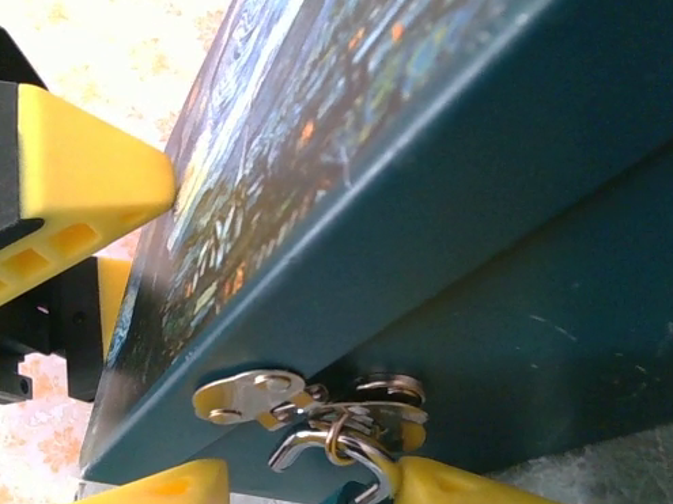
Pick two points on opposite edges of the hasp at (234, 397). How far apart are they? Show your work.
True size ~ 1.6 cm
Edges: (192, 399), (303, 394)
Apparent size = sqrt((303 - 192)**2 + (399 - 394)**2) = 111 px
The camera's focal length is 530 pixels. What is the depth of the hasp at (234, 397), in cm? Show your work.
Distance from the camera = focal length * true size / apparent size = 530 * 1.6 / 111 = 7.6 cm
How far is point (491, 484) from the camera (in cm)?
7.8
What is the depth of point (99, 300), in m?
0.22
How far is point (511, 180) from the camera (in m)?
0.04
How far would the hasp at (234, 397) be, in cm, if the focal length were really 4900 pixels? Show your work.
Distance from the camera = focal length * true size / apparent size = 4900 * 1.6 / 111 = 70.6 cm
